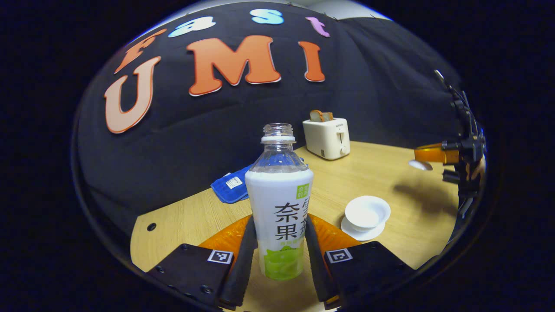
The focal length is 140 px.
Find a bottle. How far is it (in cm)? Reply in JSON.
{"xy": [278, 177], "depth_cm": 9.3}
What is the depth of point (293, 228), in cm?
10.2
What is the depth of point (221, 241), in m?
0.08
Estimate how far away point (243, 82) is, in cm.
35.0
